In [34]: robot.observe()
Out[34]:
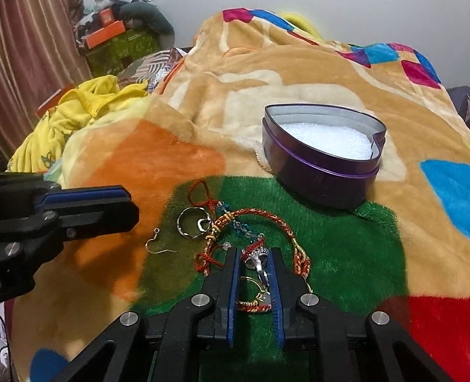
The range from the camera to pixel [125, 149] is six inches.
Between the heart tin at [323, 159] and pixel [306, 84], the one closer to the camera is the heart tin at [323, 159].
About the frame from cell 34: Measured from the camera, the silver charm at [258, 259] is five inches away.
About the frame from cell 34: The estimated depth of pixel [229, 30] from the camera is twenty inches.
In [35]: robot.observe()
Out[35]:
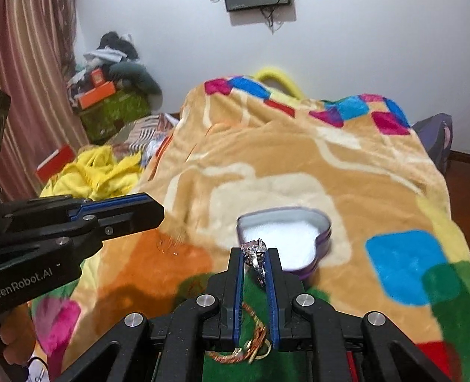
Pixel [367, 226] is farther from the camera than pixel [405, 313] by four inches.
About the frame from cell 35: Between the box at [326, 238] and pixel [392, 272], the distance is three inches.
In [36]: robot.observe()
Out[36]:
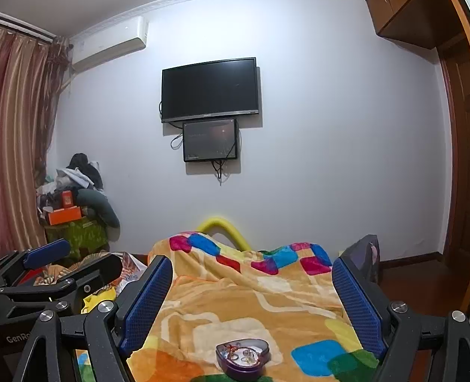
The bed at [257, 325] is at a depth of eighteen inches.
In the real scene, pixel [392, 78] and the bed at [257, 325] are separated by seventy-seven inches, point to point.
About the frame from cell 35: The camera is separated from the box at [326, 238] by eight inches.
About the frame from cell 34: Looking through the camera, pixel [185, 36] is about fifty-six inches away.
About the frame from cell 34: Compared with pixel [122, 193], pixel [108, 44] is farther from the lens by forty-one inches.
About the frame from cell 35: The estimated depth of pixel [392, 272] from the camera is seven inches.
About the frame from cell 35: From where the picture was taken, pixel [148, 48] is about fifty-seven inches away.
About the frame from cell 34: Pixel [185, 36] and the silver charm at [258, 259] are seventy-one inches apart.
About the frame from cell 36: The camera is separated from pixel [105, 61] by sixty-six inches.
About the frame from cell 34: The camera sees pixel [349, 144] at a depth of six inches.
